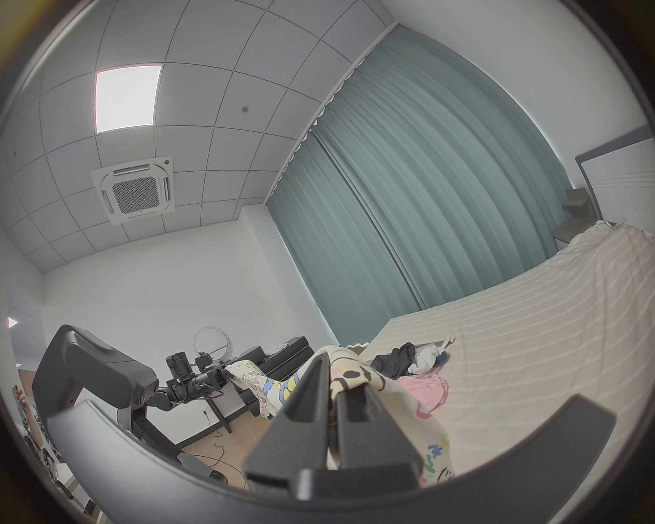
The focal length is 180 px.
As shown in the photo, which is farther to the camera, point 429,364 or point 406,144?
point 406,144

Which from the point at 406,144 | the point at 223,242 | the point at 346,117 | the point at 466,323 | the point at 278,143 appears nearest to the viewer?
the point at 466,323

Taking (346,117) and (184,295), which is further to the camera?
(184,295)

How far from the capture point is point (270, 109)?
4.964ft

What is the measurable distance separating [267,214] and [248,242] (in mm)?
621

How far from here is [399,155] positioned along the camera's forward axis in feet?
4.649

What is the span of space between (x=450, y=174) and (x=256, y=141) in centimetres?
215.1

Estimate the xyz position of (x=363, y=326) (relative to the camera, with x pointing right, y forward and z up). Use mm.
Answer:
(486, 2290, -871)

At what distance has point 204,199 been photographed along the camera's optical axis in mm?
2194

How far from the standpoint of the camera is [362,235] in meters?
1.937

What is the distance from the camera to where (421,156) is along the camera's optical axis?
4.259 feet

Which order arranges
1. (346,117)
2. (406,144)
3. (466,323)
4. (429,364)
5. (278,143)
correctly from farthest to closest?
1. (278,143)
2. (346,117)
3. (406,144)
4. (466,323)
5. (429,364)

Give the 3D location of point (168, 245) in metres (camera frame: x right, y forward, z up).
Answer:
(-2.515, 2.195, 0.262)

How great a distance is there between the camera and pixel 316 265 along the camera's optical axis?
259.8 cm

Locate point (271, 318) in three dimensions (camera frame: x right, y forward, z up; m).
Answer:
(-0.898, 2.688, -0.910)

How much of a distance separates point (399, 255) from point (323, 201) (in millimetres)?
1150

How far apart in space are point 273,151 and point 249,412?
3597mm

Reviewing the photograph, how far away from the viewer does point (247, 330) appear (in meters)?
2.403

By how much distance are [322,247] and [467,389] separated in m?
2.161

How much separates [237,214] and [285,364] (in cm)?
265.1

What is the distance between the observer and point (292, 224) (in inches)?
107.84

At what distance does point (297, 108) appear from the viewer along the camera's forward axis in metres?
1.663

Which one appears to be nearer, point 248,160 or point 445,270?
point 445,270
